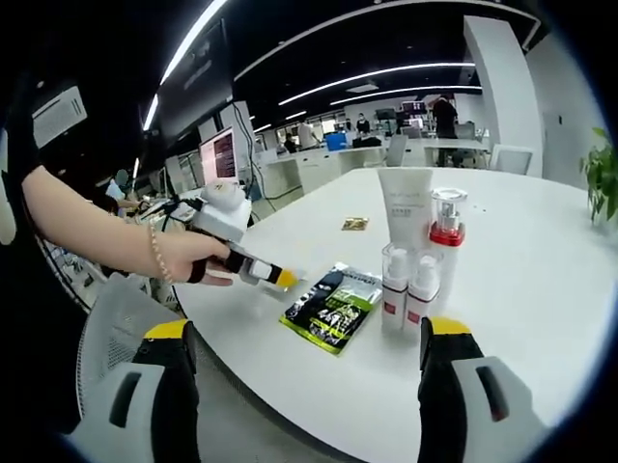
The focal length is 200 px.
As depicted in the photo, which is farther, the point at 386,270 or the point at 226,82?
the point at 226,82

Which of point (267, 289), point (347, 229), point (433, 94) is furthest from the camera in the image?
point (433, 94)

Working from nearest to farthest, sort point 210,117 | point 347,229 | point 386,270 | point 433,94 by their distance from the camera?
point 386,270
point 347,229
point 210,117
point 433,94

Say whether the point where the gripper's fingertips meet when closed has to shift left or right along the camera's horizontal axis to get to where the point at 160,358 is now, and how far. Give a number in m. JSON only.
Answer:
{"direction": "left", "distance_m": 0.076}

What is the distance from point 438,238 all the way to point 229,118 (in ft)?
16.498

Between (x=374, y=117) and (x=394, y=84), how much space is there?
47.51 inches

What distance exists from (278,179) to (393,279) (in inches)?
152.23

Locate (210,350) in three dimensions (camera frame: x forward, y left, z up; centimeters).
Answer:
(25.9, 15.2, -19.0)

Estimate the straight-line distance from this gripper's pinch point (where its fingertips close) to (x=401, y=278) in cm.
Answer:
9.5

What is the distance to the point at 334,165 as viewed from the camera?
2690 mm

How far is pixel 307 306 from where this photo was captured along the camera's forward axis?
30.5cm

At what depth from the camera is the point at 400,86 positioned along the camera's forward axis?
13.279 ft

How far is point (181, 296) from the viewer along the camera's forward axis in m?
0.401

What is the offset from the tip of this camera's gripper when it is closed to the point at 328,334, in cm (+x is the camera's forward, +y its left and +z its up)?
(11.9, -1.8, -8.1)

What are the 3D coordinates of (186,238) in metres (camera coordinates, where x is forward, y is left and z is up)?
(0.213, 0.142, -0.008)

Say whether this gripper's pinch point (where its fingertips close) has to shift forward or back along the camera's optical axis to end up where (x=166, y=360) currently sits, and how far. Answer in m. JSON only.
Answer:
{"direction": "back", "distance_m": 0.068}

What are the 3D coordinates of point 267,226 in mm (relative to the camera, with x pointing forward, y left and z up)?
(676, 130, 19)

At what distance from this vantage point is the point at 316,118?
201.69 inches

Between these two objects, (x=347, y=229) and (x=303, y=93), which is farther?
(x=303, y=93)

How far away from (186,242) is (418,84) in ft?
20.390

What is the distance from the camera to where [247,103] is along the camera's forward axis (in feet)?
14.432

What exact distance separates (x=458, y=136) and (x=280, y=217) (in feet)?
12.218

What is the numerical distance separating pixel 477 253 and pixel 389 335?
250 mm

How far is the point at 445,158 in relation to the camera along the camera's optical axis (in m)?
2.526

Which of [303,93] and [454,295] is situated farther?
[303,93]

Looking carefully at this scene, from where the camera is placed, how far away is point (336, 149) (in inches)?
108.82

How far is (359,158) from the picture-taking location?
9.344 feet
